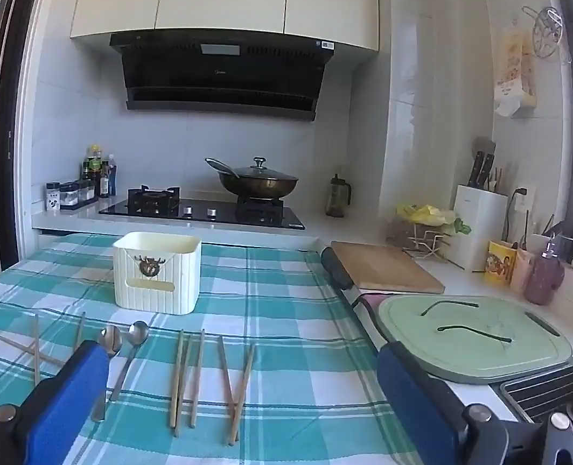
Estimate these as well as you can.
Which is closer to where the photo was taken from, the surface at (x=68, y=105) or the surface at (x=93, y=303)? Use a full sentence. In this photo, of the surface at (x=68, y=105) and the surface at (x=93, y=303), the one closer to the camera is the surface at (x=93, y=303).
What is the distance between the camera and the surface at (x=198, y=144)? Roughly is fine. Use a full sentence. The camera depth at the surface at (x=198, y=144) is 1.53 m.
Camera-wise, the surface at (x=279, y=215) or the surface at (x=443, y=279), which is closer? Use a full sentence. Of the surface at (x=279, y=215) and the surface at (x=443, y=279), the camera is closer to the surface at (x=443, y=279).
Where along the depth axis is the surface at (x=381, y=22), counting from the camera? Roughly is fine. Use a full sentence. The distance between the lens and the surface at (x=381, y=22) is 1.10 m.
Depth to the surface at (x=448, y=226), please. Roughly is fine. Use a full sentence. The surface at (x=448, y=226) appears at a camera distance of 0.97 m.
How far is it from the surface at (x=68, y=105) over to the surface at (x=93, y=303)? Roughly is fine. Use a full sentence. The surface at (x=68, y=105) and the surface at (x=93, y=303) sit about 1.02 m from each other.
